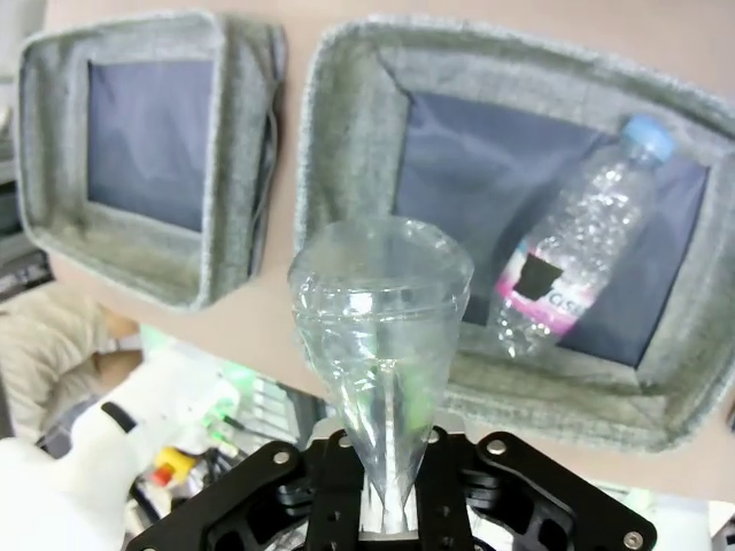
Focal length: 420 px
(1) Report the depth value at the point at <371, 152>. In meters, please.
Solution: approximately 0.271 m
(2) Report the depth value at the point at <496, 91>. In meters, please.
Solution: approximately 0.234 m
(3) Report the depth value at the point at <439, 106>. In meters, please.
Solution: approximately 0.254 m
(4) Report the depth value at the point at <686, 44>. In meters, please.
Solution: approximately 0.182 m
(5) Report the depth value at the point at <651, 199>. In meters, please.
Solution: approximately 0.204 m
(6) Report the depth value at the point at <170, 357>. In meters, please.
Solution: approximately 0.590 m
